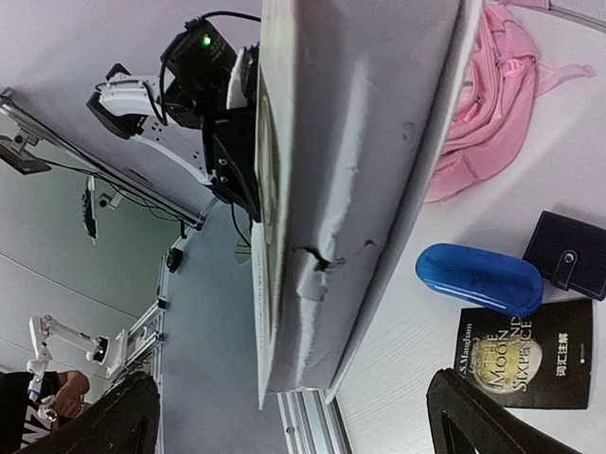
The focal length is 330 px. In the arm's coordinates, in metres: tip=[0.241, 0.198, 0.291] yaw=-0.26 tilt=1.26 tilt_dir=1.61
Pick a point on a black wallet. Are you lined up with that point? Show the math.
Black wallet: at (566, 248)
Where the gripper would land if lowered straight down: (488, 407)
Gap right in the image ≈ 0.136 m
Gap up in the image ≈ 0.128 m
Image right, in the arm's axes = (cos(yaw), sin(yaw)) = (cos(-0.26), sin(-0.26)) = (0.966, -0.257)
Image up, in the arm's axes = (-sin(yaw), cos(yaw)) = (0.257, 0.966)
Move = gap right × image right + gap up × image up = 0.136 × (0.966, -0.257) + 0.128 × (0.257, 0.966) = (0.164, 0.089) m
New position = tip + move = (0.241, 0.198) + (0.164, 0.089) = (0.405, 0.287) m
Length of the move = √(0.164² + 0.089²) = 0.187 m
Lined up (within 0.02 m)? 0.187 ≥ 0.02, so no
